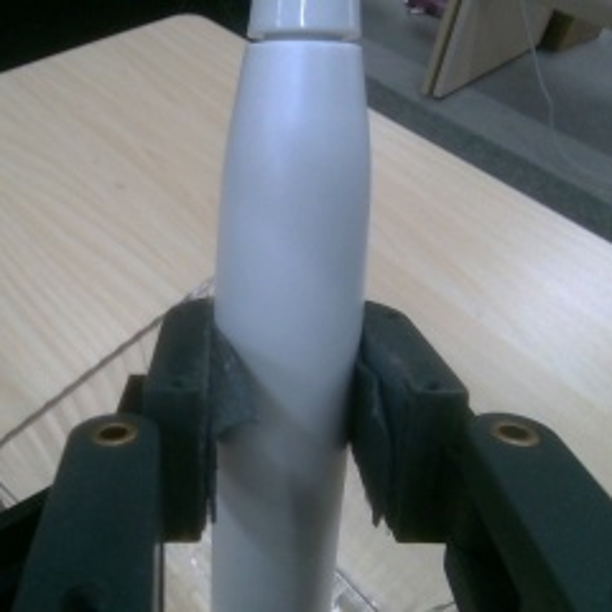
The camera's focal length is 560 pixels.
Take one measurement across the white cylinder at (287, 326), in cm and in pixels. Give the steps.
True size ≈ 2.2 cm
Endpoints: (218, 322), (358, 331)
Apparent size = √((358 − 218)² + (331 − 322)²) = 140 px
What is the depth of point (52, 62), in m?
0.462
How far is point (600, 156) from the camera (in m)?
1.461
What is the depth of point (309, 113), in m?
0.077
